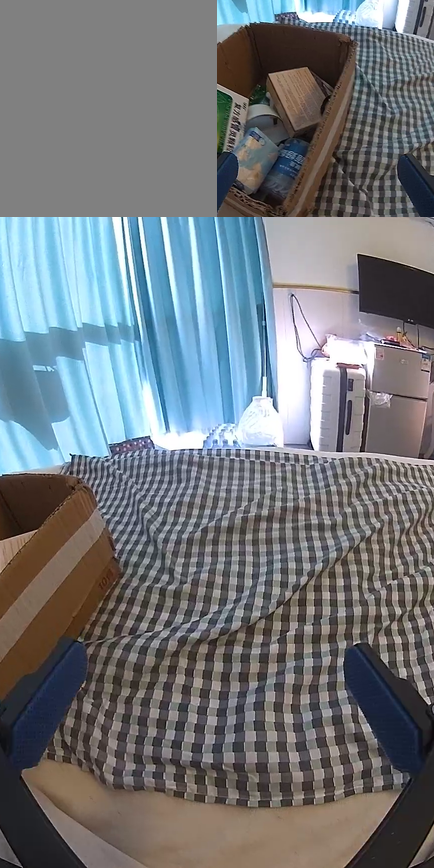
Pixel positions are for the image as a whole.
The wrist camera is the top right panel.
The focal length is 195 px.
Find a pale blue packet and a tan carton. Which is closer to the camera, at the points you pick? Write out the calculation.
Pale blue packet: pixel (255, 160), depth ~ 22.8 cm
Tan carton: pixel (296, 97), depth ~ 28.7 cm
Comparison: 22.8 < 28.7
Closer: pale blue packet
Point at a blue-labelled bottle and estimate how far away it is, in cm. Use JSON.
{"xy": [287, 168], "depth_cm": 24.6}
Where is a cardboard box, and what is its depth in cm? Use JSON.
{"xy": [290, 47], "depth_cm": 36.3}
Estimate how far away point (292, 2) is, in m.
1.962
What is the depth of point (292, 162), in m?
0.251
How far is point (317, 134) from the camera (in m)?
0.182
